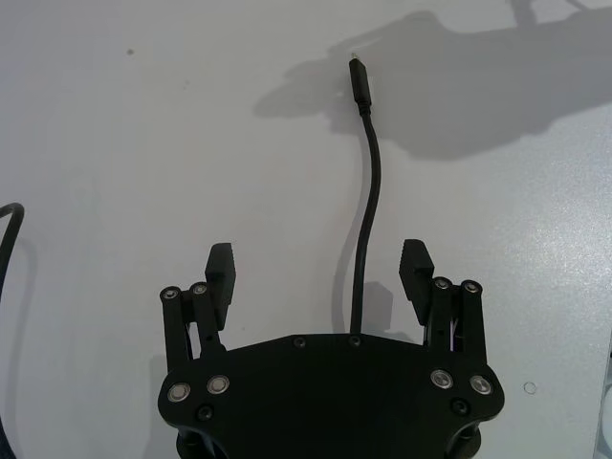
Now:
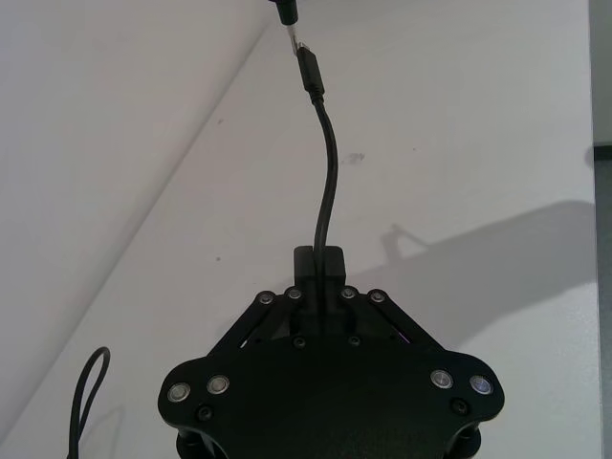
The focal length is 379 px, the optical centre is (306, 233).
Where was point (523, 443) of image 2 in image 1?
[523, 300]
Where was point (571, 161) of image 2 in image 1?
out of view
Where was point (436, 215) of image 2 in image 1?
[448, 29]
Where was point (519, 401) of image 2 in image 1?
[525, 255]
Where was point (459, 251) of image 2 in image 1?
[473, 77]
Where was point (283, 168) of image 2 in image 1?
out of view
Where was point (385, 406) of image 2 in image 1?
on the gripper
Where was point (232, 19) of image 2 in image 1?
out of view
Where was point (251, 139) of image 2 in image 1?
out of view
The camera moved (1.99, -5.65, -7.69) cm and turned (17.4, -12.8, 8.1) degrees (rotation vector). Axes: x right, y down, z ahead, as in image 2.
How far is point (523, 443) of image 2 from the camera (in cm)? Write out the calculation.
In image 1: (523, 300)
Lens distortion: small
Without the rotation = (523, 300) rotated by (-17.4, 12.8, -8.1) degrees = (709, 406)
Shift in x = 709 - 523 = 186 px
Pixels from centre = 709 - 306 = 403 px
Depth = (focal length × move right - pixels from centre × move ahead) / shift = (379 × 1.99 - 403 × (-7.69)) / 186 = (754.21 - (-3099.07)) / 186 = 3853.28 / 186 = 20.7 cm
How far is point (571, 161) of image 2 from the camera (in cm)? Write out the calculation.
In image 1: out of view, so can't triangulate
Depth ≈ 29.3 cm
